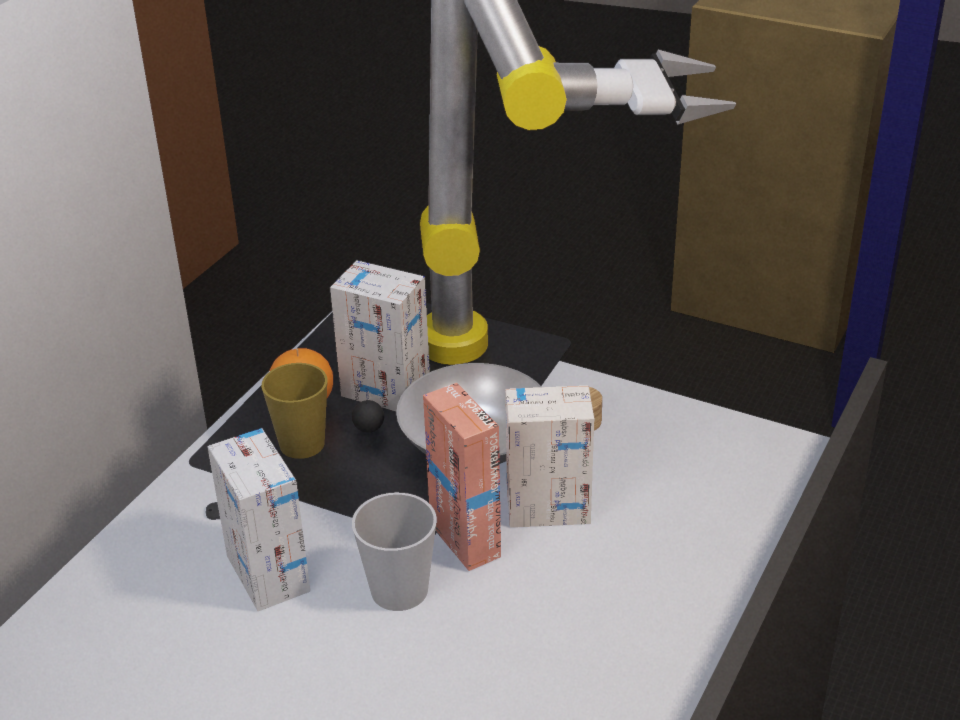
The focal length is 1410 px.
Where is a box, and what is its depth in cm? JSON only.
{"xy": [549, 455], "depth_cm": 153.0}
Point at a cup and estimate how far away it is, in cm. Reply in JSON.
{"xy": [298, 416], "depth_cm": 164.6}
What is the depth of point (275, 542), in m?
1.45
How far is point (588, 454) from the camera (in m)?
1.53
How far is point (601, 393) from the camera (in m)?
1.79
